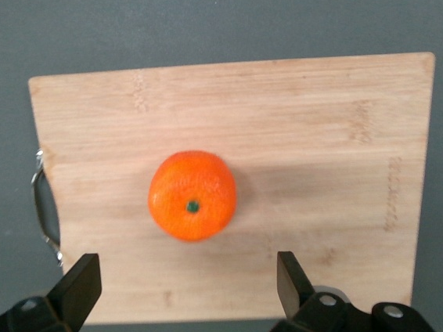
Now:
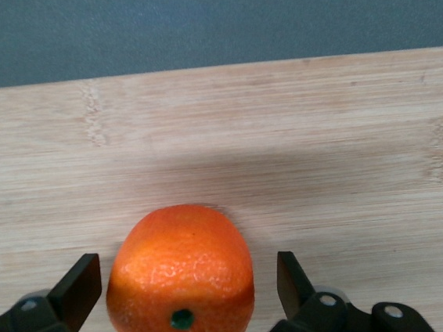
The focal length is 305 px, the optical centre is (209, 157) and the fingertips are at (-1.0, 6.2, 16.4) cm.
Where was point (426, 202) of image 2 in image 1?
[352, 156]
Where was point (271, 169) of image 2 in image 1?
[251, 131]
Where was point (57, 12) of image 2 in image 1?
[116, 26]
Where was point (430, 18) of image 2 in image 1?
[354, 36]
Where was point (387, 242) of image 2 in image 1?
[325, 182]
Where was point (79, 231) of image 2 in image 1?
[125, 168]
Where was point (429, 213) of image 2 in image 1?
[353, 163]
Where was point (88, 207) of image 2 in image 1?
[132, 152]
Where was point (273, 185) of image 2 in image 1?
[252, 142]
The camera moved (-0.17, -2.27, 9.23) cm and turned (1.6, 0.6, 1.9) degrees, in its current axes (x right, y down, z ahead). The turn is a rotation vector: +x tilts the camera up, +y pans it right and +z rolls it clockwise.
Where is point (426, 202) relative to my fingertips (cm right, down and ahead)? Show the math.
Same point in image 1: (352, 156)
Lens distortion: small
Without the rotation = (352, 156) rotated by (-1.6, -0.6, -1.9) degrees = (348, 160)
Parallax in x = 348 - 426 = -78 px
Pixels from centre = 348 - 209 = 139 px
Depth = (focal length · move right - pixels from centre · move ahead) / parallax = (305 · (-0.17) - 139 · 9.23) / (-78) = (-51.85 - 1282.97) / (-78) = -1334.82 / (-78) = 17.1 cm
Right of the camera ≈ 12.4 cm
Down from the camera ≈ 2.6 cm
Offset = (right, down, depth) - fingertips = (12.4, 2.6, 17.1) - (-1.0, 6.2, 16.4) = (13.4, -3.6, 0.7) cm
If I closed now, would that point be between the fingertips? no
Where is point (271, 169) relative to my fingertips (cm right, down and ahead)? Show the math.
Same point in image 1: (251, 131)
Lens distortion: small
Without the rotation = (251, 131) rotated by (-1.6, -0.6, -1.9) degrees = (247, 138)
Parallax in y = 138 - 169 = -31 px
Pixels from centre = 138 - 157 = -19 px
Depth = (focal length · move down - pixels from centre · move ahead) / parallax = (305 · (-2.27) - (-19) · 9.23) / (-31) = (-692.35 - (-175.37)) / (-31) = -516.98 / (-31) = 16.7 cm
Right of the camera = (x - centre x) · depth / focal length = (271 - 209) · 16.7 / 305 = 3.4 cm
Down from the camera = (y - centre y) · depth / focal length = (169 - 157) · 16.7 / 305 = 0.7 cm
Offset = (right, down, depth) - fingertips = (3.4, 0.7, 16.7) - (-1.0, 6.2, 16.4) = (4.4, -5.5, 0.3) cm
If I closed now, would that point be between the fingertips? no
